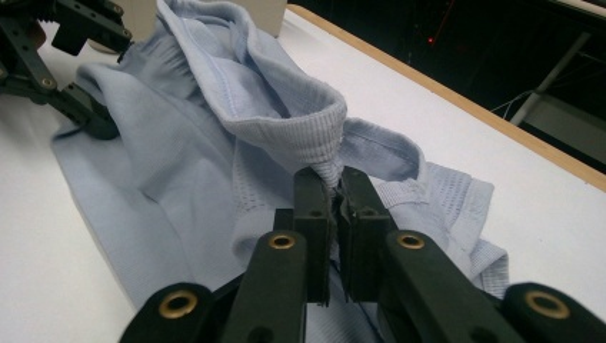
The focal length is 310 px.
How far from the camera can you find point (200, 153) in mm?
197

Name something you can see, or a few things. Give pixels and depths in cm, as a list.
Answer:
- shirt (179,143): 19.8 cm

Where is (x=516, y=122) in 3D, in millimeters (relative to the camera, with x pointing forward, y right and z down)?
(1475, 1024, -236)

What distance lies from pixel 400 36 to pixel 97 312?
1.699 meters

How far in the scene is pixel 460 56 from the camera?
1630 mm

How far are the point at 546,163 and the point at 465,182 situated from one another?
0.219 meters

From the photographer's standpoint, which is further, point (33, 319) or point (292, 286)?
point (33, 319)

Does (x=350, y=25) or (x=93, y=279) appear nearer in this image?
(x=93, y=279)

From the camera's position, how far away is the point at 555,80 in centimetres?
134.3

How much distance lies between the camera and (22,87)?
192mm

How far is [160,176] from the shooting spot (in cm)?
19.4

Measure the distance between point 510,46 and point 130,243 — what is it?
1.750 meters

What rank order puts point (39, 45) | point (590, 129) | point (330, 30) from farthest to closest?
point (590, 129) → point (330, 30) → point (39, 45)

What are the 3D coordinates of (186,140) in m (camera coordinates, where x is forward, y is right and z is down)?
(0.199, -0.074, -0.020)

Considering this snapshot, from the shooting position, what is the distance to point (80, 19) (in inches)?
8.74

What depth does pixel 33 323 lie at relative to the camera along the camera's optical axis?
141 millimetres

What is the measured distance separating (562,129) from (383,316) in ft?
5.861

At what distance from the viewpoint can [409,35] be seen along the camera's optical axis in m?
1.656
